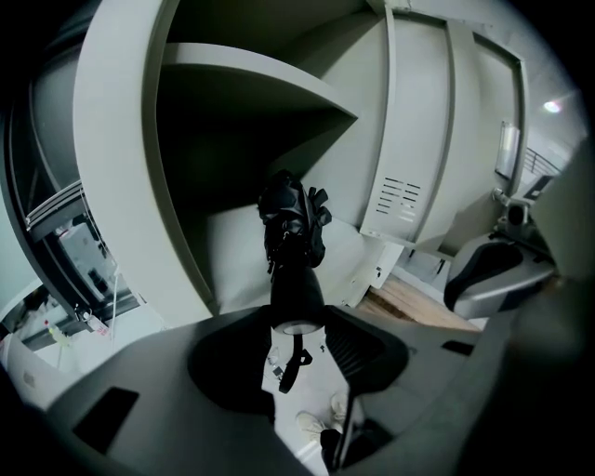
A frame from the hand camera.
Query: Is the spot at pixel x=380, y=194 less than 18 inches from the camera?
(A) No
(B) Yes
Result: B
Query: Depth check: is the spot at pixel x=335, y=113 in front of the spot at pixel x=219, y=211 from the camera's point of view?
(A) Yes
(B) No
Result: A
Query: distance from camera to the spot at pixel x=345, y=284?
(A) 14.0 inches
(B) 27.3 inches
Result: A
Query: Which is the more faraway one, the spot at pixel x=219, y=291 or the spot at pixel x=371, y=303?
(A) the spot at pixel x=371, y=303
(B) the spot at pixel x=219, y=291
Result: A
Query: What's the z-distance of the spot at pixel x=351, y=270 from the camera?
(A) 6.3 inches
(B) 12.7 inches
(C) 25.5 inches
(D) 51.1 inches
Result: B
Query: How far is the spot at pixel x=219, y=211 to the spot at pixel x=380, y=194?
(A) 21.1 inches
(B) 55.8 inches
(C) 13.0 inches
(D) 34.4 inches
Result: C
